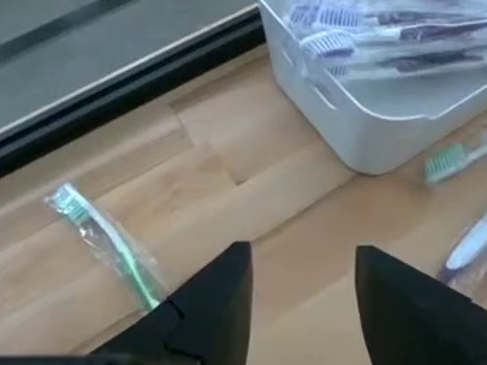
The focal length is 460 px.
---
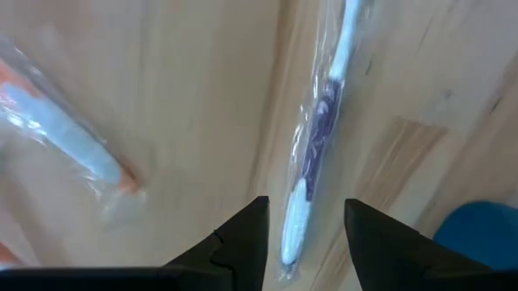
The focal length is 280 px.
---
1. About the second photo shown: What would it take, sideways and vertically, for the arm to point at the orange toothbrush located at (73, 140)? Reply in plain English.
In the wrist camera view, aligning the jaws with the orange toothbrush located at (73, 140) takes a move of 0.111 metres to the left and 0.018 metres up.
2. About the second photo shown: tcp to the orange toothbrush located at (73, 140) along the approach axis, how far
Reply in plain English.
Ignoring sideways offset, the orange toothbrush located at (73, 140) is ahead of the fingertips along the gripper's pointing direction by 0.034 metres.
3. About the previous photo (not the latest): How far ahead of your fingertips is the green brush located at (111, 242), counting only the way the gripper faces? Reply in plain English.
The approach depth from the fingertips to the green brush located at (111, 242) is about 0.165 metres.
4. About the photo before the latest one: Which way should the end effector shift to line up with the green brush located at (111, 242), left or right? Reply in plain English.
Relative to my fingers, the green brush located at (111, 242) is on my left.
